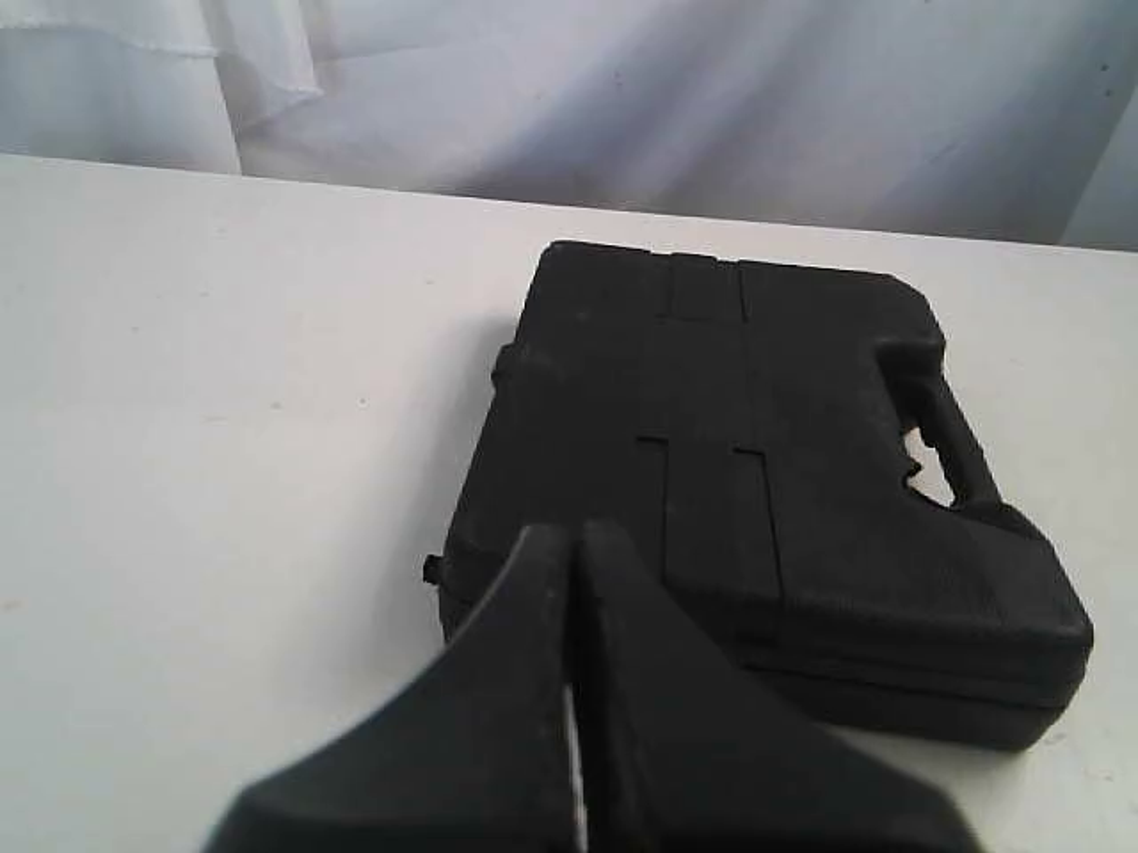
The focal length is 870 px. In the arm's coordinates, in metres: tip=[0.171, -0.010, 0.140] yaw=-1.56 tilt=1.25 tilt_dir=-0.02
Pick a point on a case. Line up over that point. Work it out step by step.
Case: pixel (767, 461)
Going straight down, the gripper lands: below the image
Offset right in the image ≈ 0.087 m
Offset up in the image ≈ 0.172 m
Image right, in the arm's axes = (cos(yaw), sin(yaw)) = (cos(-1.56), sin(-1.56)) = (0.011, -1.000)
Image up, in the arm's axes = (-sin(yaw), cos(yaw)) = (1.000, 0.011)
Move = offset right × image right + offset up × image up = 0.087 × (0.011, -1.000) + 0.172 × (1.000, 0.011) = (0.173, -0.085) m
Target = tip + move = (0.171, -0.010) + (0.173, -0.085) = (0.344, -0.095) m
Distance to move = √(0.173² + (-0.085)²) = 0.193 m
Lined up already (within 0.02 m)? 0.193 ≥ 0.02, so no
